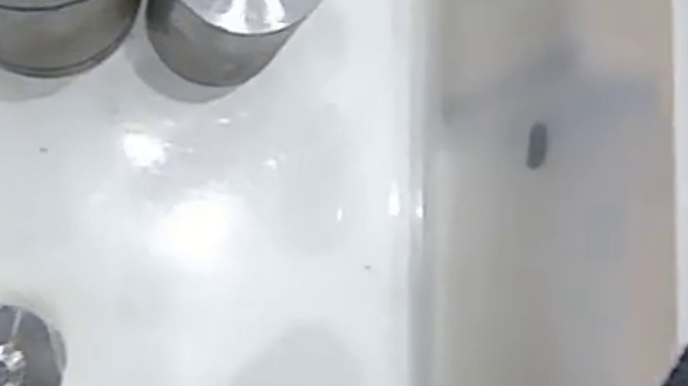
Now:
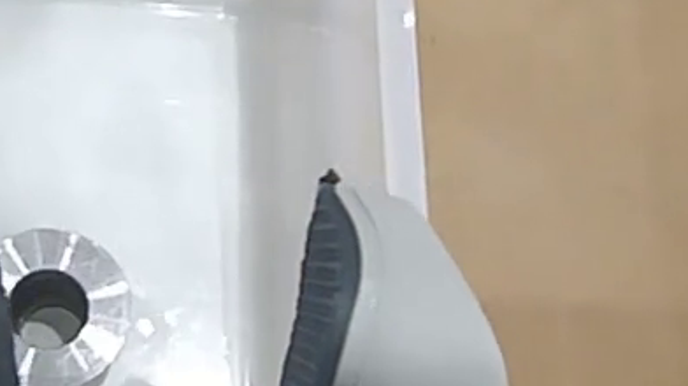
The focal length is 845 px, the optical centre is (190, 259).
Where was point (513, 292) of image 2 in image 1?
out of view
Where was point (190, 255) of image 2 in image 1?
out of view
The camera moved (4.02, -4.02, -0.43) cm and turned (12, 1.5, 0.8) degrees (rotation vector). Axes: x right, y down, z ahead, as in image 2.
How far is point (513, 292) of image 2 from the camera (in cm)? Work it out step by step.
In image 1: out of view, so can't triangulate
Depth by eye ≈ 25.8 cm
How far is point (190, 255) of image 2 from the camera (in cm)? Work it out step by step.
In image 1: out of view, so can't triangulate
Depth by eye ≈ 25.4 cm
